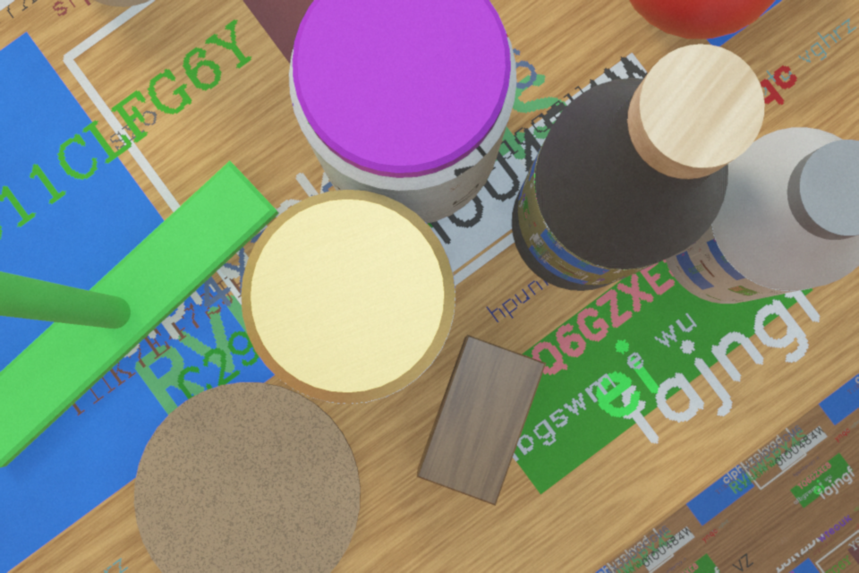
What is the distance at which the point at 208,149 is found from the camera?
1.685 ft

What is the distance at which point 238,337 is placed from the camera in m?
0.508

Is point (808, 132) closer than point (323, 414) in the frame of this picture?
Yes

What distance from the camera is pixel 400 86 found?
0.386 m

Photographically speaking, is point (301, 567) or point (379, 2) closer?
point (379, 2)

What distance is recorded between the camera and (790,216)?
1.242ft

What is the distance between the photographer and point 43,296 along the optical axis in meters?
0.385

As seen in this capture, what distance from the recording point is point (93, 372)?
49.5cm

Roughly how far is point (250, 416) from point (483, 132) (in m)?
0.184

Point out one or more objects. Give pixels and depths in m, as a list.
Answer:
- block [480, 419]: 0.462 m
- bottle [779, 220]: 0.383 m

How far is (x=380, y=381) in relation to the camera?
1.302 feet

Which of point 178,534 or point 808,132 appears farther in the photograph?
point 178,534

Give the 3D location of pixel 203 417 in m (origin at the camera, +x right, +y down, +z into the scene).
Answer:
(-0.097, 0.056, 0.502)

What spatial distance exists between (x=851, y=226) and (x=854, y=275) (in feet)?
0.524

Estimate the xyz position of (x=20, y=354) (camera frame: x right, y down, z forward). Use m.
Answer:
(-0.174, 0.029, 0.497)

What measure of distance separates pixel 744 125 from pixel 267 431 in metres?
0.283

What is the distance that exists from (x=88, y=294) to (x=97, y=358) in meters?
0.062

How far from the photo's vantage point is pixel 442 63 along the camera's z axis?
38.6 cm
